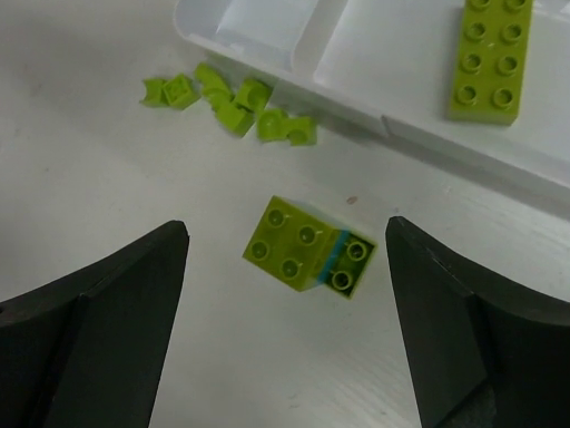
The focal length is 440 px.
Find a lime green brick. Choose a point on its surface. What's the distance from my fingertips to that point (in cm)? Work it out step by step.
Where the fingertips would meet: at (286, 228), depth: about 14.9 cm
Lime green brick: at (485, 95), depth: about 20.8 cm
Ahead = object depth - fingertip depth = 20.8 - 14.9 = 5.9 cm
Right of the fingertips: about 9.3 cm
Down from the fingertips: about -5.5 cm
Distance = sqrt(ahead^2 + right^2 + down^2) = sqrt(5.9^2 + 9.3^2 + (-5.5)^2) = 12.3 cm
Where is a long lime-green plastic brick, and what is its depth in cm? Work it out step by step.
Pixel: (291, 245)
Edges: (257, 227), (325, 263)
Size in pixels = sqrt((325 - 257)^2 + (263 - 227)^2) = 77 px
Physical size: about 3.4 cm
Distance from the camera = focal length * physical size / size in pixels = 440 * 3.4 / 77 = 19.4 cm
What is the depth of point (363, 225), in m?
0.240
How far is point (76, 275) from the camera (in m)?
0.096
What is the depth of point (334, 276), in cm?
21.7
